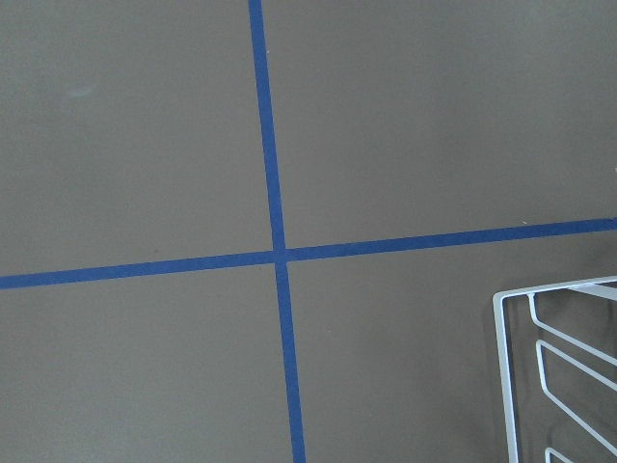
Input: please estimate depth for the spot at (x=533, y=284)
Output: 0.361 m
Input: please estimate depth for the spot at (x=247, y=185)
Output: 0.357 m
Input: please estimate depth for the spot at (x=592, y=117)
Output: 0.357 m
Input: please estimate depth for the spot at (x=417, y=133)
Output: 0.357 m
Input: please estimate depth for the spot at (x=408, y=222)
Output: 0.359 m
